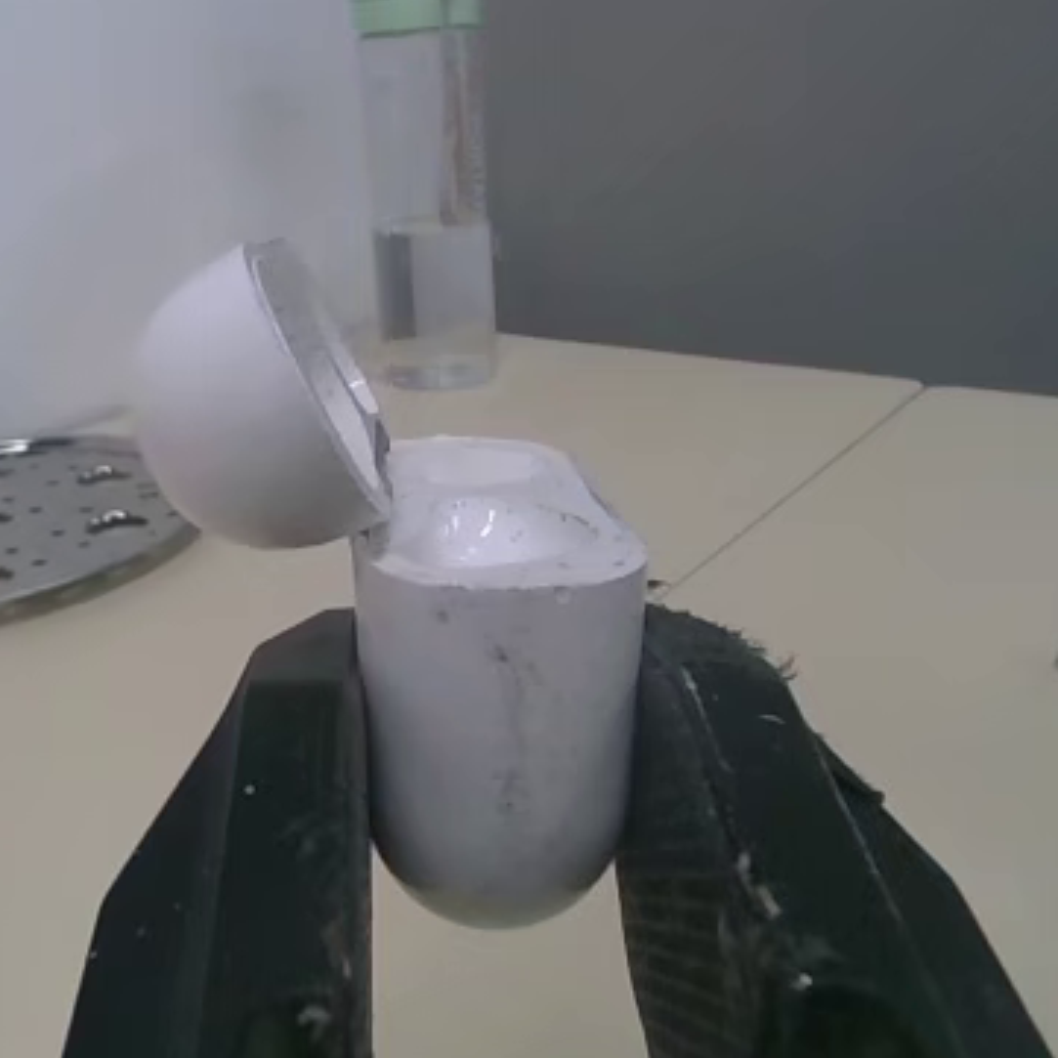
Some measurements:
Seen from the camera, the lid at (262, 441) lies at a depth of 3 in.
